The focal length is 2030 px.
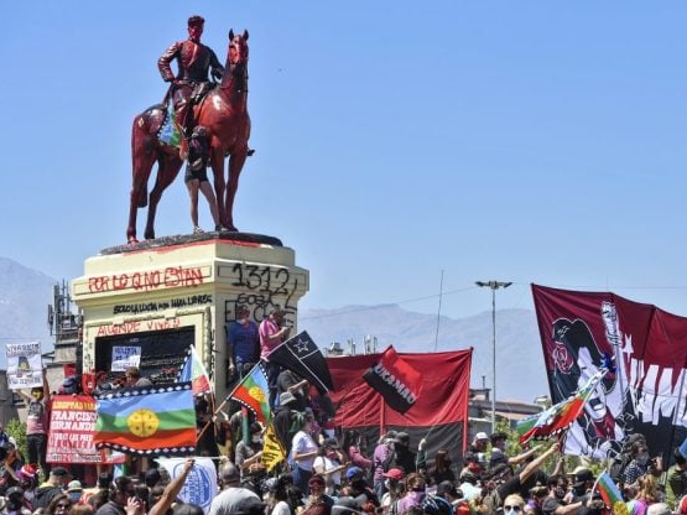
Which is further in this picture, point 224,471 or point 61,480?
point 61,480

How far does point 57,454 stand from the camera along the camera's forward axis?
26373 mm

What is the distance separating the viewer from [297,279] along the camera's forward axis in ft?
96.4

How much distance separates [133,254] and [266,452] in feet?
21.4

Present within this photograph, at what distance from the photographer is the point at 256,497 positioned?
61.9 ft

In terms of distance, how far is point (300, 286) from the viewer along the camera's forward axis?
29474 millimetres

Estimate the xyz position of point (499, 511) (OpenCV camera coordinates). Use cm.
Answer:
(172, 280, 2238)

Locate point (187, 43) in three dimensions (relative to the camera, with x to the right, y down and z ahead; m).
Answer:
(-2.29, -3.13, 29.86)

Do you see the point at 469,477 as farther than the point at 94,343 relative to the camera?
No

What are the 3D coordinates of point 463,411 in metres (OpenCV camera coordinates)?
(1.64, 2.11, 27.85)

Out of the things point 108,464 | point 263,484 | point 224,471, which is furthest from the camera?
point 108,464

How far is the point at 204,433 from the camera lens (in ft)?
85.2

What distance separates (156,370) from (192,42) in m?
4.83

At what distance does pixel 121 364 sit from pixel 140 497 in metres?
10.9

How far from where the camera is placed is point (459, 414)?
27957mm

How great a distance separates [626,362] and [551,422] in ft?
9.72

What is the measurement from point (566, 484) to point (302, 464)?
3207 millimetres

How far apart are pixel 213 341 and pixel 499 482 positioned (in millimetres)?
6596

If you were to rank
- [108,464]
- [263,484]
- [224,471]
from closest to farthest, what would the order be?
[224,471] → [263,484] → [108,464]

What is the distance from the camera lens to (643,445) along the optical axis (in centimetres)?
2669

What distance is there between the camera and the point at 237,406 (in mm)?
27731

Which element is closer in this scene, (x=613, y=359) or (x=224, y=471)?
(x=224, y=471)

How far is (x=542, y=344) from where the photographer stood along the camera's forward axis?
26949mm
